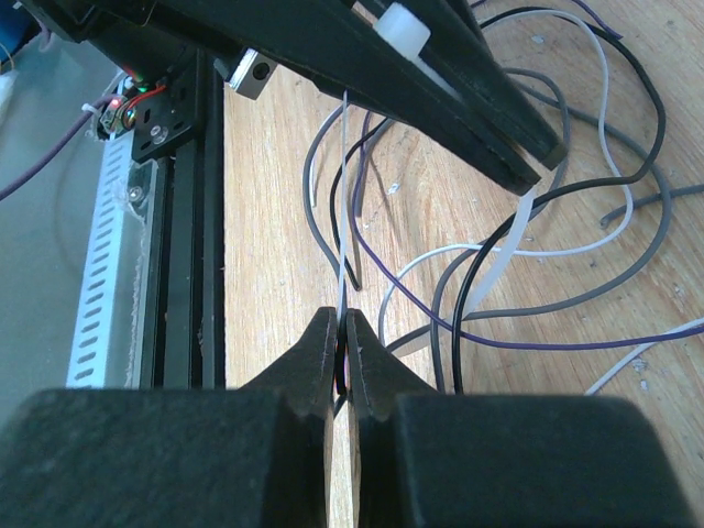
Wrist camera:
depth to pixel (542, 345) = 7 inches
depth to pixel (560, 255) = 7 inches
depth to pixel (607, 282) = 7 inches
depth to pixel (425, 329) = 8 inches
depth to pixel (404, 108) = 3 inches
